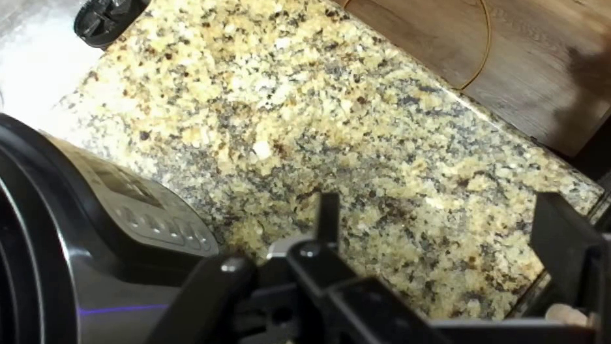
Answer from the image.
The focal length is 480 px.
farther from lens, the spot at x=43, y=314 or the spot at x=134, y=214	the spot at x=134, y=214
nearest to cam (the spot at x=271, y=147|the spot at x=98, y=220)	the spot at x=98, y=220
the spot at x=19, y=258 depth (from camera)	185mm
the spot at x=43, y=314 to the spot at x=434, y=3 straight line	1353mm
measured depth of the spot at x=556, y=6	1234mm
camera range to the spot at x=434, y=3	1331mm
